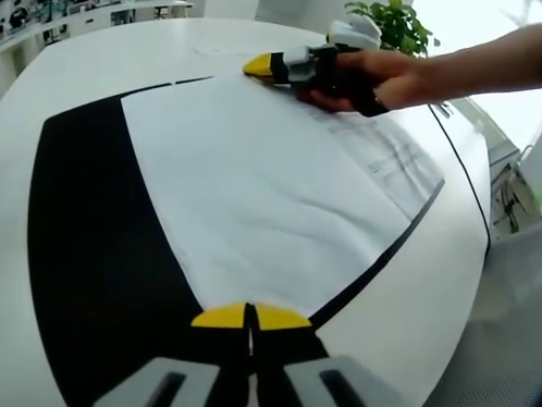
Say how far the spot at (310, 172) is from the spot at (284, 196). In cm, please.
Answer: about 4.0 cm
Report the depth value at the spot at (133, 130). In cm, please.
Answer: about 18.7 cm
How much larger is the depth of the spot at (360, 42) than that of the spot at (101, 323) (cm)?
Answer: about 13.2 cm
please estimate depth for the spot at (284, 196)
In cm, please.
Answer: about 17.7 cm
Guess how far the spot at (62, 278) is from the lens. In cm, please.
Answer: about 9.4 cm
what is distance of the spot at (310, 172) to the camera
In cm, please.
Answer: about 20.0 cm
